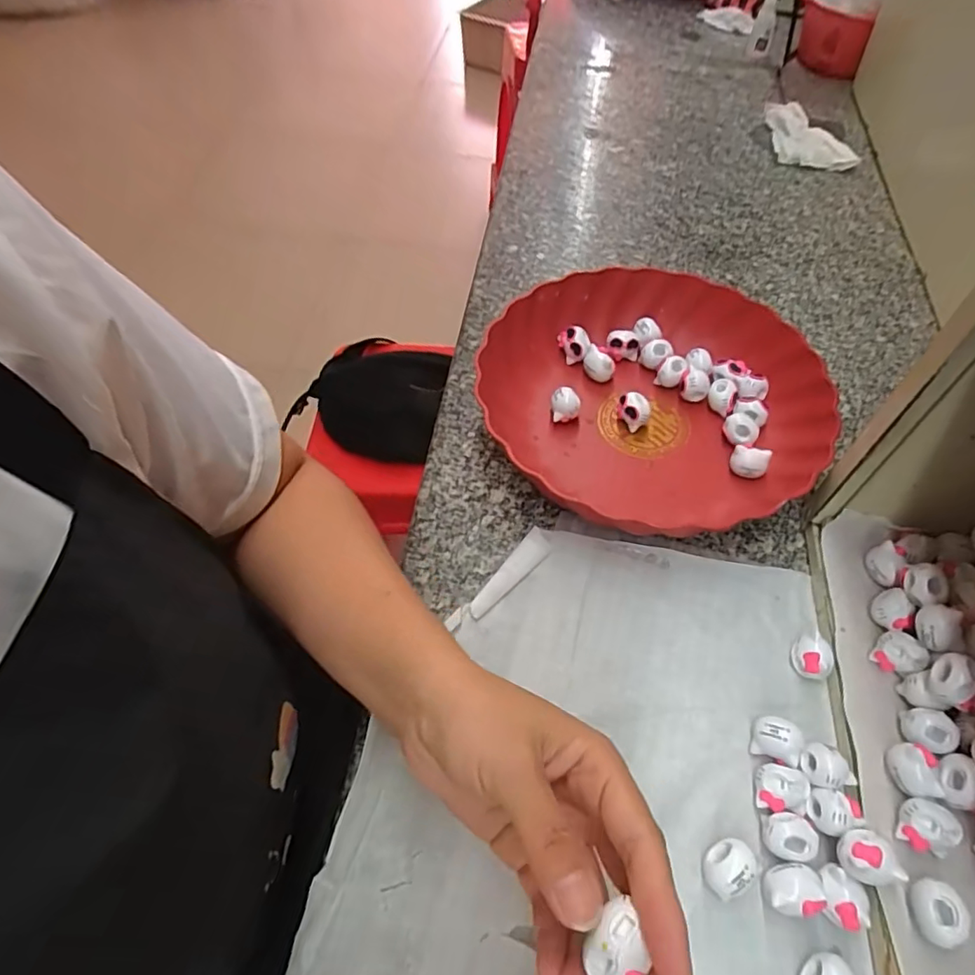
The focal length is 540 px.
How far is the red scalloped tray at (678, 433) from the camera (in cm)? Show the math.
Edge pixels: (476, 396), (839, 399)
True span ≈ 26.5 cm
Span in the image = √((839 - 476)² + (399 - 396)²) = 363 px
Distance from the camera = focal length × true span / span in the image = 540 × 26.5 / 363 = 39.4 cm
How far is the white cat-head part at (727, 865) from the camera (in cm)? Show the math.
Edge pixels: (729, 837), (729, 901)
True span ≈ 3.0 cm
Span in the image = 901 - 837 = 64 px
Distance from the camera = focal length × true span / span in the image = 540 × 3.0 / 64 = 25.3 cm
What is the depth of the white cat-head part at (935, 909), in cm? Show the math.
Edge pixels: (939, 881), (939, 949)
True span ≈ 3.0 cm
Span in the image = 949 - 881 = 68 px
Distance from the camera = focal length × true span / span in the image = 540 × 3.0 / 68 = 23.8 cm
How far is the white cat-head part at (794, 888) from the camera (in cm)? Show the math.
Edge pixels: (762, 892), (824, 892)
True span ≈ 2.8 cm
Span in the image = 824 - 762 = 62 px
Distance from the camera = focal length × true span / span in the image = 540 × 2.8 / 62 = 24.4 cm
